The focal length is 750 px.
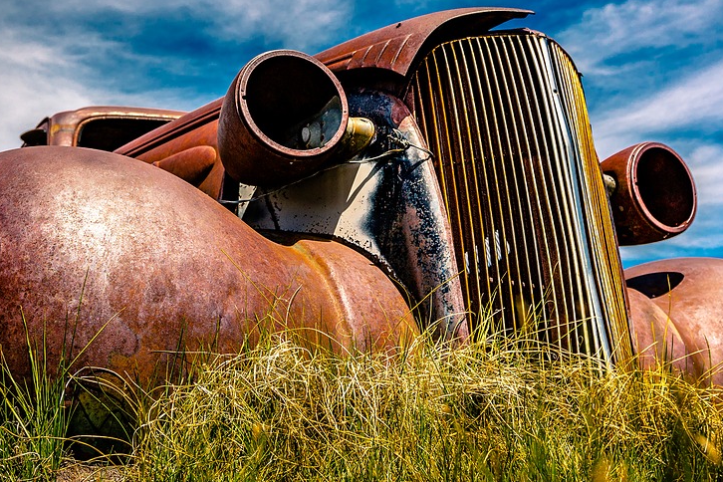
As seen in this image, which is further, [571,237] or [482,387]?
[571,237]

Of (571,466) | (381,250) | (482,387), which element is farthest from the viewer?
(381,250)

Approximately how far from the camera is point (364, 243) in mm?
3401

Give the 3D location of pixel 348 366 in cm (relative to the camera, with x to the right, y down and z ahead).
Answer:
(-4, 43, 262)

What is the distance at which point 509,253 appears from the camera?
11.2ft

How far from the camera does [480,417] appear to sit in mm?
2504

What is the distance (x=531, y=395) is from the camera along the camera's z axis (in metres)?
2.57

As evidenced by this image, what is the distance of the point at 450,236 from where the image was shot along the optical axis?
10.9ft

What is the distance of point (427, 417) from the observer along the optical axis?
2304 mm

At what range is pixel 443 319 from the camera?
3217mm

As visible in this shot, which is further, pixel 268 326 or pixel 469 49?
pixel 469 49

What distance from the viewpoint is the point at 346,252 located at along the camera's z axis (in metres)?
3.25

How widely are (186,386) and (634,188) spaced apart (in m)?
2.86

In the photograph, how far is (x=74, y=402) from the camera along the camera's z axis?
239cm

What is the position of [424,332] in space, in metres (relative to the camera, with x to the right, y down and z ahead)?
(0.26, 0.37, 3.02)

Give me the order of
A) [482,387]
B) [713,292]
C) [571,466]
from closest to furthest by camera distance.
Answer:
1. [571,466]
2. [482,387]
3. [713,292]

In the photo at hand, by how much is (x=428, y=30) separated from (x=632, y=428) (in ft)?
6.63

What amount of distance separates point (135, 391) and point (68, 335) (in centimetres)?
27

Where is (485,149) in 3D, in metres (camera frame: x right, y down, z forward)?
(0.59, -0.43, 3.52)

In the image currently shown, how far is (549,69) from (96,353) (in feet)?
8.27

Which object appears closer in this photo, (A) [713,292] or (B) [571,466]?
(B) [571,466]

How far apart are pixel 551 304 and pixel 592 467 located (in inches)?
52.5

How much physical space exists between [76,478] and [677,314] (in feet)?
10.5
